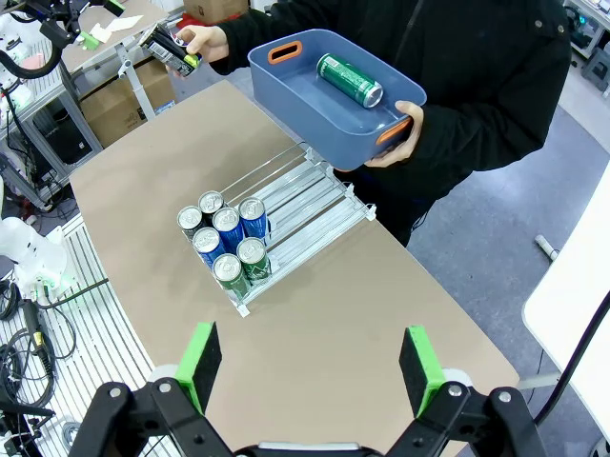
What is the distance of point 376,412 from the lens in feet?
1.99

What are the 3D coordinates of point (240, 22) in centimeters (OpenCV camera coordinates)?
(-13.2, -44.8, 61.5)

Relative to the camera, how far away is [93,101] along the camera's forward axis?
1734 mm

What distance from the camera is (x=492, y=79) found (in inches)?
20.86

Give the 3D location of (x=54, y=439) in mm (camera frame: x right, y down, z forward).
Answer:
(-696, 568, 652)

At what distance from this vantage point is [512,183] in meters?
1.93

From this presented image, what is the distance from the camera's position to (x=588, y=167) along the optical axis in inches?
79.41

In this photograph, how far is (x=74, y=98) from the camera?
5.069ft

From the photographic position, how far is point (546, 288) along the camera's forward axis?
0.71m

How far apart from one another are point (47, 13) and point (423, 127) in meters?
0.62

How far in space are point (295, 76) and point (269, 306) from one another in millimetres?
471

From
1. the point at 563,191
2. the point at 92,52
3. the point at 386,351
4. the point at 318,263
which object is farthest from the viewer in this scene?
the point at 563,191

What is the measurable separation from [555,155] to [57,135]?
351.9 centimetres

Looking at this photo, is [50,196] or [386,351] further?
[50,196]

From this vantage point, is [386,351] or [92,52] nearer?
[386,351]

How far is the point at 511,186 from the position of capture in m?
1.93

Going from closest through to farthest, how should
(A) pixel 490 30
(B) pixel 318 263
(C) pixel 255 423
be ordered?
(A) pixel 490 30 → (C) pixel 255 423 → (B) pixel 318 263

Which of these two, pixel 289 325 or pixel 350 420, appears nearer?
pixel 350 420

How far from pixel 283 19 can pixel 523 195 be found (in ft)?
6.35

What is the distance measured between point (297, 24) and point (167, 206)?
53.6 centimetres

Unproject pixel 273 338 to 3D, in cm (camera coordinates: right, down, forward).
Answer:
(-6.2, 20.7, 67.5)

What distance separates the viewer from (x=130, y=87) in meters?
1.77

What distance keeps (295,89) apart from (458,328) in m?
0.60
